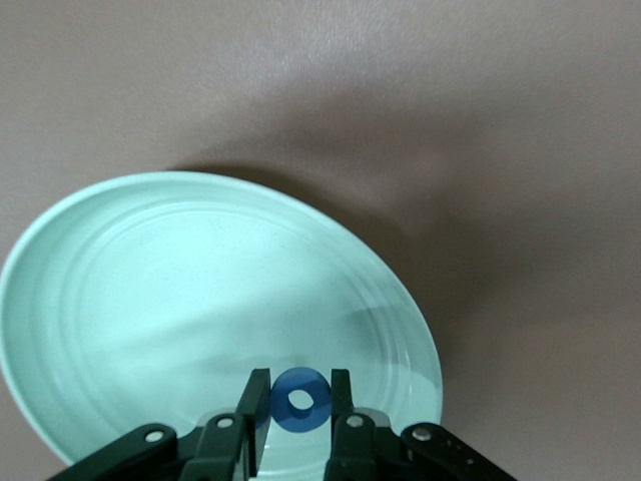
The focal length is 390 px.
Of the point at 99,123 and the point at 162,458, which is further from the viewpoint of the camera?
the point at 99,123

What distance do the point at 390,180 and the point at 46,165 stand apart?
0.147 m

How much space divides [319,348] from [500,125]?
0.119m

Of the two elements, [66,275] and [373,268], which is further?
[66,275]

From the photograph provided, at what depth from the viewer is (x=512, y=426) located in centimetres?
19.3

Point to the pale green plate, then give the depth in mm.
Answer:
(150, 301), 180 mm

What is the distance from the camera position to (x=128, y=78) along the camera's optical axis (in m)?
0.149

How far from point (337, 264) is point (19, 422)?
22.0 centimetres

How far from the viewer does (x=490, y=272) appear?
16.3 centimetres

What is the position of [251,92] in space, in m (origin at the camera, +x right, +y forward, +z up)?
(-0.027, 0.146, 0.057)

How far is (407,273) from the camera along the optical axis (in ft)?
0.549

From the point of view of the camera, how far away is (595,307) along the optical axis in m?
0.165

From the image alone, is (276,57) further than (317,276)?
No

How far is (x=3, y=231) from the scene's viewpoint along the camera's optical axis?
18.0cm

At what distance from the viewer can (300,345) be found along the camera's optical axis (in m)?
0.180

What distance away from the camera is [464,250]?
0.528 feet

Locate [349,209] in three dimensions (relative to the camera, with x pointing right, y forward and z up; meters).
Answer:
(0.010, 0.159, 0.014)

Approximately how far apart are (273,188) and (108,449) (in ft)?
0.337
